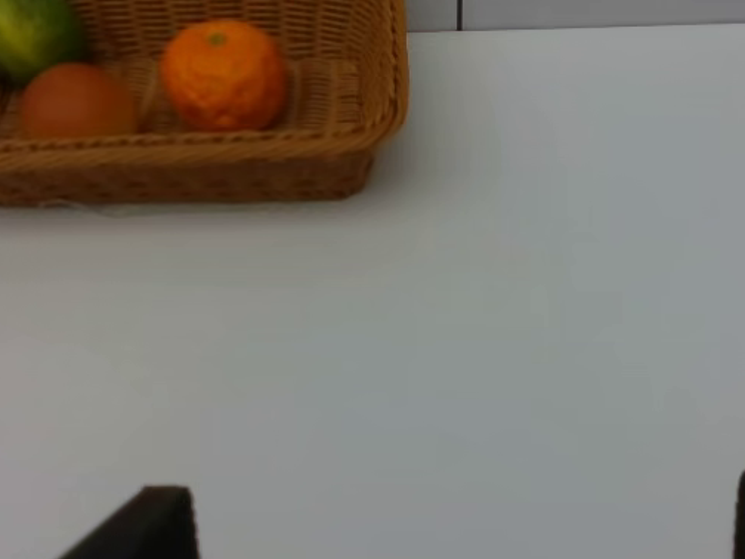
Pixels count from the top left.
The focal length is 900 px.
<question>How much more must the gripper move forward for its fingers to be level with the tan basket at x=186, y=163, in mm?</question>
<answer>382</answer>
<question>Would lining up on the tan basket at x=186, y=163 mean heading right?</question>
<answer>no</answer>
